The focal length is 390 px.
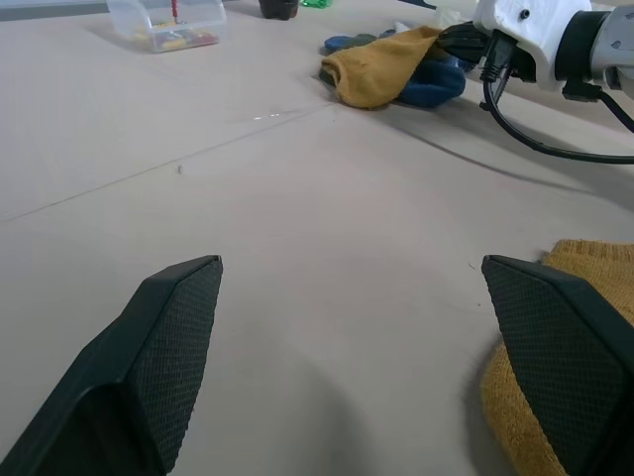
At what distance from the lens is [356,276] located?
6.97 inches

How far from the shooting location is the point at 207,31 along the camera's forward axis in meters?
0.431

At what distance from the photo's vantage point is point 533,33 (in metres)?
0.269

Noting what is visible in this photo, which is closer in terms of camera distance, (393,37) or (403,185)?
(403,185)

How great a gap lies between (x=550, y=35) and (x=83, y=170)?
320 millimetres

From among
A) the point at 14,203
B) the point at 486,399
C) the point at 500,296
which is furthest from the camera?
the point at 14,203

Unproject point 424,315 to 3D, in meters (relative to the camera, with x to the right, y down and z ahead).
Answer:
(0.044, 0.032, 0.162)

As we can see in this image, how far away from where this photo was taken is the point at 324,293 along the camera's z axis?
0.167m

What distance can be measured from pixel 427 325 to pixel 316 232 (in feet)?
0.237

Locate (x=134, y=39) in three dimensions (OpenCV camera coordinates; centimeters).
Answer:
(-19.9, -21.8, 41.8)

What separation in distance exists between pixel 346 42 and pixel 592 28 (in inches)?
9.57

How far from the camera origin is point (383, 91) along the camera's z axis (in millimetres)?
335

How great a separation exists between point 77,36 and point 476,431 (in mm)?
526

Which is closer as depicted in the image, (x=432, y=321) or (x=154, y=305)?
(x=154, y=305)

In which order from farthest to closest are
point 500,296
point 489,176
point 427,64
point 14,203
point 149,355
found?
point 427,64, point 489,176, point 14,203, point 500,296, point 149,355

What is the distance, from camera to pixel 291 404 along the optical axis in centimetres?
12.9

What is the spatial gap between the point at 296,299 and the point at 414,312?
0.050 m

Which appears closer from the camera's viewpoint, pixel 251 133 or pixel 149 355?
pixel 149 355

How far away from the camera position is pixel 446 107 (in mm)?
353

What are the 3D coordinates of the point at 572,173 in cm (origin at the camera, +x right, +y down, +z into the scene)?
(18.1, -4.8, 27.5)

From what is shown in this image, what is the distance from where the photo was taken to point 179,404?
0.073m

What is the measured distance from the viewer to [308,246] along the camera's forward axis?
0.190 meters

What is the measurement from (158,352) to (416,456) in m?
0.091
